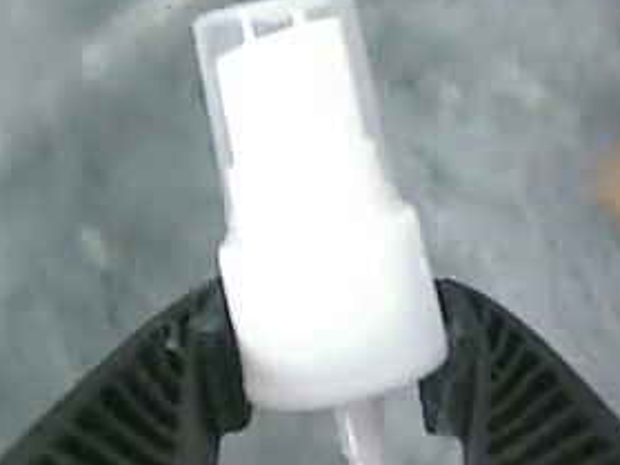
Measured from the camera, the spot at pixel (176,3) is 21.1 centimeters away.
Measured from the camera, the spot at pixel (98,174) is 21.7 centimeters away.
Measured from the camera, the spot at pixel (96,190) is 21.8 centimeters away.
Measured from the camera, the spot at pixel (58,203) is 21.9 centimeters away.
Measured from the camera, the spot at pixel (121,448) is 10.2 centimeters away.
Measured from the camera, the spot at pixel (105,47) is 21.4 centimeters away.
